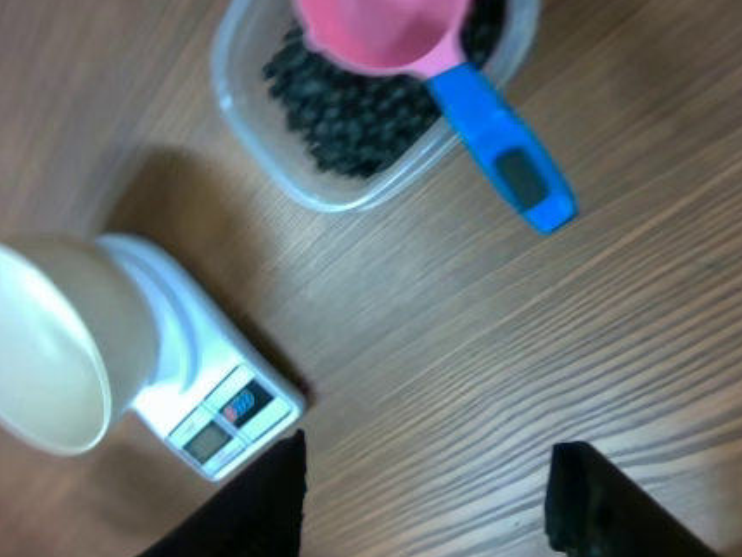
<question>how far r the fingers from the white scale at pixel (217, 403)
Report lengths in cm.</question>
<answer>about 41.0cm</answer>
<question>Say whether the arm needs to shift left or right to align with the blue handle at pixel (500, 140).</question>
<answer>right</answer>
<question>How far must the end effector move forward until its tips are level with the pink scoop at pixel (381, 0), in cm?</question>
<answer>about 20.4cm</answer>
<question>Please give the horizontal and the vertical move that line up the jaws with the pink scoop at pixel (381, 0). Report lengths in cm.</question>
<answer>2.6cm to the left, 7.4cm up</answer>
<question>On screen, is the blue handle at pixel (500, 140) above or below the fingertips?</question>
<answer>above</answer>
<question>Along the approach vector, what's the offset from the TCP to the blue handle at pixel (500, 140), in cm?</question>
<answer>about 16.4cm</answer>
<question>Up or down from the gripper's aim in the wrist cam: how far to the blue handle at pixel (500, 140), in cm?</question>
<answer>1.9cm up</answer>
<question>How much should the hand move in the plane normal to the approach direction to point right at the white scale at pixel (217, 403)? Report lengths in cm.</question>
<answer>18.0cm to the left, 22.3cm down</answer>
